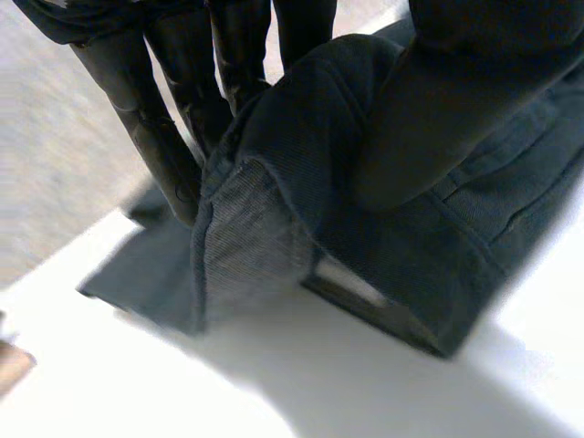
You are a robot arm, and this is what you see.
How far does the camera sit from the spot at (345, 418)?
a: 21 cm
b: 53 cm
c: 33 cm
a: 21 cm
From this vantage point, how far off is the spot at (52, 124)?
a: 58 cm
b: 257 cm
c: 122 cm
a: 58 cm
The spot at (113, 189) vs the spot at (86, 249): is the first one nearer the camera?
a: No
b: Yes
a: No
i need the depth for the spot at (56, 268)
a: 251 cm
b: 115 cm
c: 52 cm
c: 52 cm
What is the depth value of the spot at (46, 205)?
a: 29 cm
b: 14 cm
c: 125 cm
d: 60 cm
d: 60 cm
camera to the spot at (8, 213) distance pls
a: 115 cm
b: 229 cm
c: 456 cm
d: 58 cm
d: 58 cm
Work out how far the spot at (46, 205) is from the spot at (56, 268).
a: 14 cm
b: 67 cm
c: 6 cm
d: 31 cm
a: 14 cm
